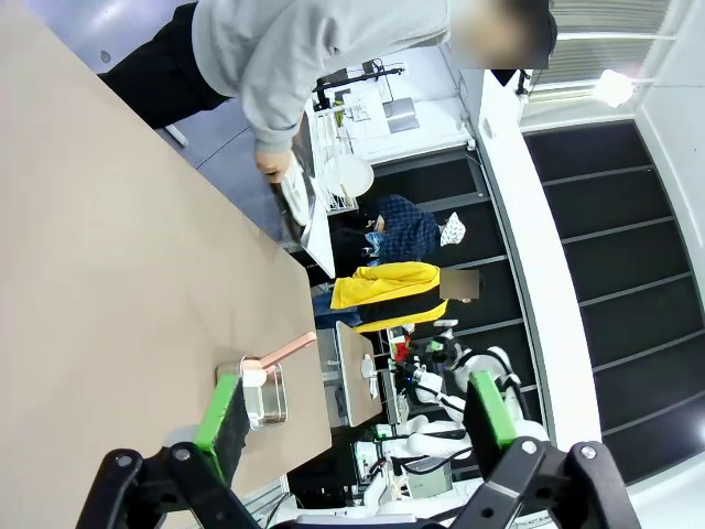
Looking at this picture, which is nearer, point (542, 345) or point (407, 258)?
point (407, 258)

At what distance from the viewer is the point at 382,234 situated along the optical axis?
3.30 metres

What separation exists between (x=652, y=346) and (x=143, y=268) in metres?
5.19

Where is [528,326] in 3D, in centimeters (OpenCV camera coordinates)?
(217.8, 69.1, 458.6)

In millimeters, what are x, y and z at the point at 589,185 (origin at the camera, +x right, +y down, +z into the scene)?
(3166, -1128, 4595)

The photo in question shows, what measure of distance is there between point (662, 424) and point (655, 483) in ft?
2.38

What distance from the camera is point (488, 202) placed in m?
5.24

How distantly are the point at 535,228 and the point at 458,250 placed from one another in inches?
42.60

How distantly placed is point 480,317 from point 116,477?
16.655 ft

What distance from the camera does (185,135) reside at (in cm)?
223.6

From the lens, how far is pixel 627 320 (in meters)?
4.01

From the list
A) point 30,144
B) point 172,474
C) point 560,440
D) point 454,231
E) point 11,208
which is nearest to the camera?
point 172,474

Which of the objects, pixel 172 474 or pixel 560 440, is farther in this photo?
pixel 560 440

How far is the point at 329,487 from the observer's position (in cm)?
197.1

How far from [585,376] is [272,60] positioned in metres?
4.63

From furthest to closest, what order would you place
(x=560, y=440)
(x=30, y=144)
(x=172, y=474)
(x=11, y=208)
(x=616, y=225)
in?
(x=616, y=225) > (x=560, y=440) > (x=30, y=144) > (x=11, y=208) > (x=172, y=474)

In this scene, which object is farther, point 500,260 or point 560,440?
point 500,260

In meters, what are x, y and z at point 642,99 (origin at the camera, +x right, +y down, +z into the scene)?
(4.035, -2.366, 4.137)

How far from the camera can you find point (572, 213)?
4.58 m

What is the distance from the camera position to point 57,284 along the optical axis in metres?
0.34

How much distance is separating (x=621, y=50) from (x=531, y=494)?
5.48 m

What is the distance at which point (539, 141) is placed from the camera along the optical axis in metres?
4.97

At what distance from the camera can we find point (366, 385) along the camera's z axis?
2529 mm
